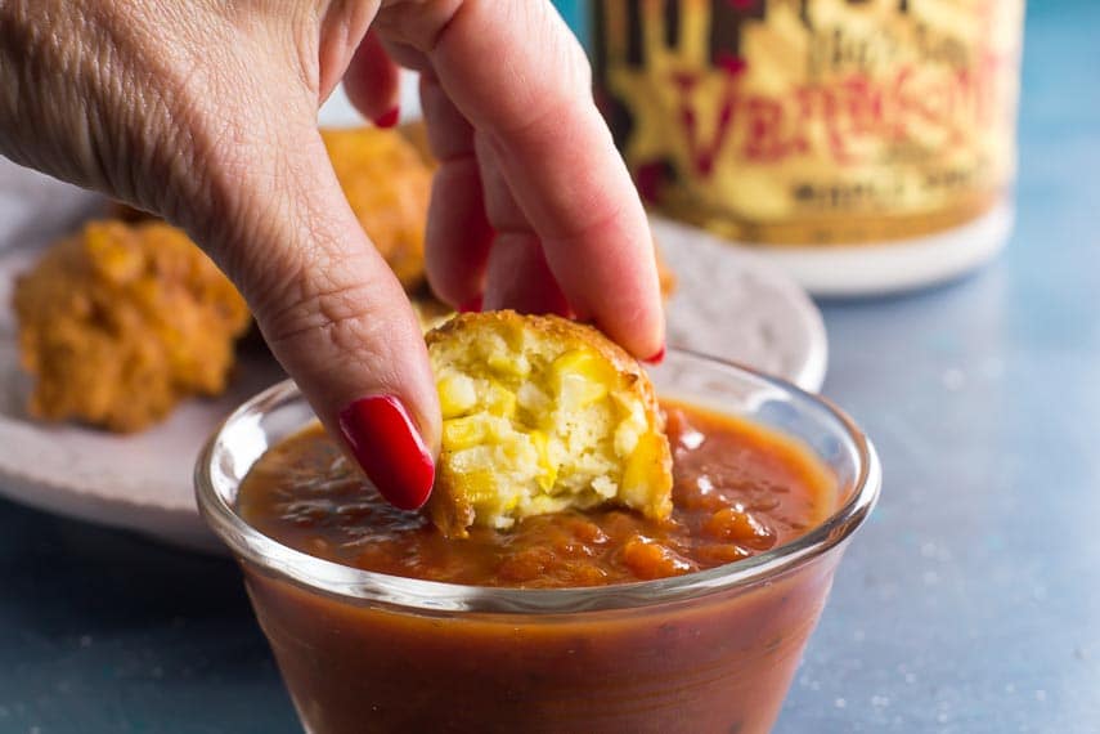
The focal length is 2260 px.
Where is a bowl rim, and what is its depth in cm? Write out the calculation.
Pixel: (513, 596)
Opposite edges: (230, 545), (863, 519)
Size in pixels = √((863 - 230)² + (545 - 519)²) = 634 px
Real size ≈ 7.9 cm
Depth = focal length × real size / size in pixels = 2260 × 7.9 / 634 = 28.2 cm
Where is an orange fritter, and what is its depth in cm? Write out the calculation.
Pixel: (125, 326)
Opposite edges: (22, 354), (238, 295)
Size in pixels = √((238 - 22)² + (354 - 295)²) = 224 px
Real size ≈ 4.4 cm
Depth = focal length × real size / size in pixels = 2260 × 4.4 / 224 = 44.4 cm
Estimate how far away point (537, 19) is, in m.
0.322
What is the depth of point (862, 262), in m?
0.523
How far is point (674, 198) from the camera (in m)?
0.535
